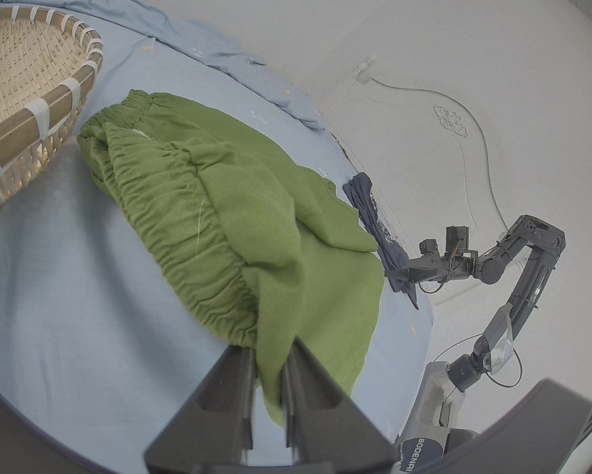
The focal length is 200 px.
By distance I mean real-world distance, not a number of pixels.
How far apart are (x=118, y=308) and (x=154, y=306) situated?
2.2 centimetres

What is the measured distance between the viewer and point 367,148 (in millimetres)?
1054

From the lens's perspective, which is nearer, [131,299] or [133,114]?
[131,299]

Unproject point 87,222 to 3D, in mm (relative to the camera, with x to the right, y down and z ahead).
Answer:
(-136, -8, 90)

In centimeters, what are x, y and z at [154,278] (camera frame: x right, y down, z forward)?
(-9.3, 2.9, 11.3)

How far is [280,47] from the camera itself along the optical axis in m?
1.198

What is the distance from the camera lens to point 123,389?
0.067 m

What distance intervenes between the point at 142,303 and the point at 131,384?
0.162ft

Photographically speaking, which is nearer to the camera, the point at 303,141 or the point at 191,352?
the point at 191,352

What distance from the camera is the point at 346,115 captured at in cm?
114.5

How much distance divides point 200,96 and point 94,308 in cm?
37.1

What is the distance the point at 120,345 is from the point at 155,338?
0.022m

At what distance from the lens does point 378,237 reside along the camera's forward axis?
585mm

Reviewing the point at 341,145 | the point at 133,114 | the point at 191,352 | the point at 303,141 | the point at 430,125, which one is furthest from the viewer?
the point at 341,145

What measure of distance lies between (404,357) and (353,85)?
1443 mm

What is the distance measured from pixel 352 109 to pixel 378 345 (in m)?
1.280

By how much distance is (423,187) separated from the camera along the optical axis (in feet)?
2.823

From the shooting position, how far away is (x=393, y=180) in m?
0.958

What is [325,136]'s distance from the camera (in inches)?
38.66

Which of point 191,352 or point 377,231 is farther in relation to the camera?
point 377,231

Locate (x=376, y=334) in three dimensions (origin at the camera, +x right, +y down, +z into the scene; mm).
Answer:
(132, 156, 302)

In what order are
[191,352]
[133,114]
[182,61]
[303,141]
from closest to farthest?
[191,352] < [133,114] < [182,61] < [303,141]

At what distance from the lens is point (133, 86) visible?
6.93 inches
